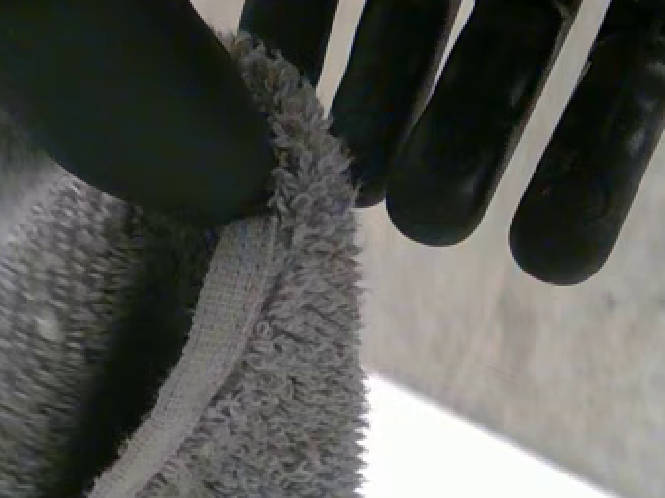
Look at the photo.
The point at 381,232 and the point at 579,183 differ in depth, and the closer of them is the point at 579,183.
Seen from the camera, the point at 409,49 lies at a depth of 13 centimetres.
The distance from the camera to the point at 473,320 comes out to 71 centimetres.
